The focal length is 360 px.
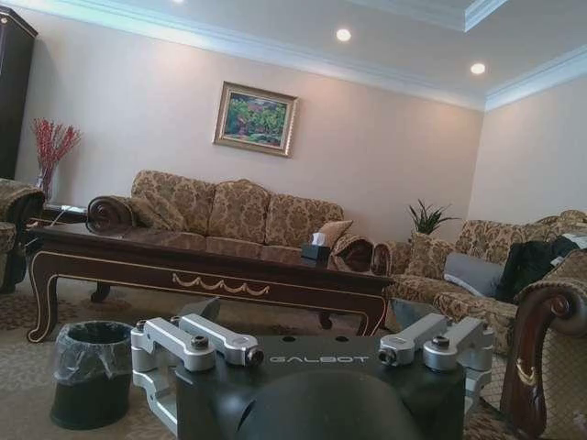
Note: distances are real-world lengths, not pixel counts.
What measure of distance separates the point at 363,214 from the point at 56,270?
9.930 ft

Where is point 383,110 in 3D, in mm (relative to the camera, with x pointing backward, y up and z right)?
(-3965, 1242, 1047)

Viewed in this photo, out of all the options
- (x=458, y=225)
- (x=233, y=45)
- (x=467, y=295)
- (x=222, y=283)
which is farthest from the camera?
(x=458, y=225)

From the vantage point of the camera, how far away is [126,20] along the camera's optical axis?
3.502m

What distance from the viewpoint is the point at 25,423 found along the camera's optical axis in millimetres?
1059

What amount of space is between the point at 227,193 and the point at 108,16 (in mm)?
2098

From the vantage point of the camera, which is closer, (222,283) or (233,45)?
(222,283)

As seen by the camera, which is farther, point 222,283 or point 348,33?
point 348,33

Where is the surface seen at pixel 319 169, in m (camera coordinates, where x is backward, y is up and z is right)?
(-3.868, 0.574, 0.326)

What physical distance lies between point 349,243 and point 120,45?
9.647 feet

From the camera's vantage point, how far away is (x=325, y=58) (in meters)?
3.841

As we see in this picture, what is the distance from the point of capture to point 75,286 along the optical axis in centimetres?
248.3

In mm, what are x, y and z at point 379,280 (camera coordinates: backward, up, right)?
(-1767, -288, 443)

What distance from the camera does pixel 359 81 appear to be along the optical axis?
12.848ft

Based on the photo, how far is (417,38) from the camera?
3.262m

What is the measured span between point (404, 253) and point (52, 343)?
2249 millimetres

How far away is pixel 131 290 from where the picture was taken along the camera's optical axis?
100.44 inches

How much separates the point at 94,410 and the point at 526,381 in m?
1.565

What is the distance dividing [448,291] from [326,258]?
718 millimetres

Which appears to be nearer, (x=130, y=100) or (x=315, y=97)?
(x=130, y=100)

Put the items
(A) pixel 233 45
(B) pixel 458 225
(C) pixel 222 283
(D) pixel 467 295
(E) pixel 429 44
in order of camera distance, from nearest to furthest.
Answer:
(C) pixel 222 283, (D) pixel 467 295, (E) pixel 429 44, (A) pixel 233 45, (B) pixel 458 225

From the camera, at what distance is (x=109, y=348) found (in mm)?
1076

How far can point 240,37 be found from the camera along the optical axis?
144.98 inches
